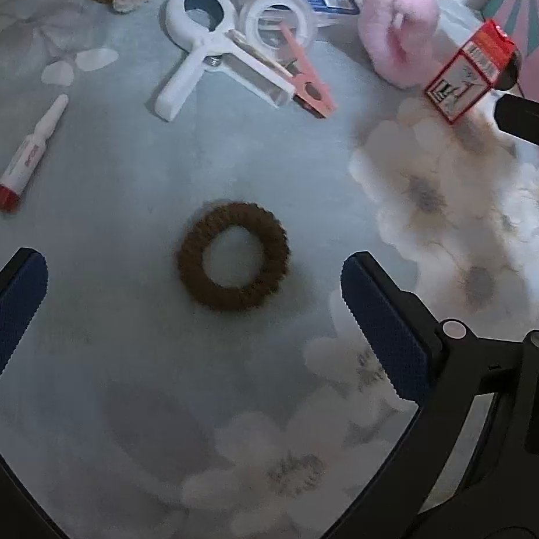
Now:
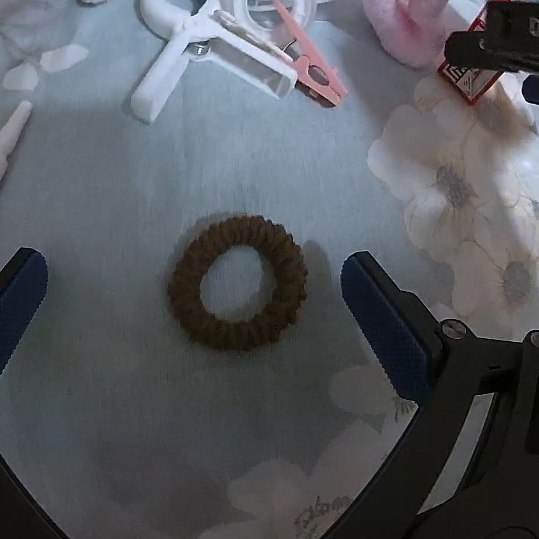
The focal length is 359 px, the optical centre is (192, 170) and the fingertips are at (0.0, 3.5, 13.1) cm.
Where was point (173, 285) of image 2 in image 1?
[181, 254]
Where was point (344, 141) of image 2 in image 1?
[330, 148]
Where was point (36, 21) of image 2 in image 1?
[72, 24]
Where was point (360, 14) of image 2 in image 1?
[356, 38]
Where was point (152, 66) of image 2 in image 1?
[174, 73]
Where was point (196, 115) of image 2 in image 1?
[207, 117]
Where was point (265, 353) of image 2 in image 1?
[251, 315]
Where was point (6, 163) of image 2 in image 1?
[44, 146]
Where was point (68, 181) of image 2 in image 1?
[97, 165]
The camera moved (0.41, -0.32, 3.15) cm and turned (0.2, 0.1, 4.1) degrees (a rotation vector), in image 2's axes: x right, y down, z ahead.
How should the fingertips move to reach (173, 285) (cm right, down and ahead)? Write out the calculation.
Same point in image 1: (181, 254)
Lens distortion: small
Without the rotation = (181, 254) rotated by (-0.2, -0.1, -4.1) degrees = (186, 256)
Disparity in y = 256 - 285 = -29 px
Pixels from centre = 256 - 170 = 86 px
Depth = (focal length * move down - pixels from centre * move ahead) / disparity = (359 * (-0.32) - 86 * 3.15) / (-29) = (-114.88 - 270.9) / (-29) = -385.78 / (-29) = 13.3 cm
Right of the camera = (x - centre x) * depth / focal length = (173 - 192) * 13.3 / 359 = -0.7 cm
Down from the camera = (y - centre y) * depth / focal length = (285 - 170) * 13.3 / 359 = 4.3 cm
From the fingertips = (right, down, depth) - fingertips = (-0.7, 4.3, 13.3) - (0.0, 3.5, 13.1) = (-0.7, 0.8, 0.2) cm
Between the fingers? maybe
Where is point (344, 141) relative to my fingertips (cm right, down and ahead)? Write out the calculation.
Same point in image 1: (330, 148)
Lens distortion: small
Without the rotation = (330, 148) rotated by (-0.2, -0.1, -4.1) degrees = (327, 139)
Disparity in x = 327 - 344 = -17 px
Pixels from centre = 327 - 192 = 135 px
Depth = (focal length * move right - pixels from centre * move ahead) / disparity = (359 * 0.41 - 135 * 3.15) / (-17) = (147.19 - 425.25) / (-17) = -278.06 / (-17) = 16.4 cm
Right of the camera ~ 7.5 cm
Down from the camera ~ -1.4 cm
From the fingertips = (right, down, depth) - fingertips = (7.5, -1.4, 16.4) - (0.0, 3.5, 13.1) = (7.5, -4.9, 3.3) cm
Between the fingers? no
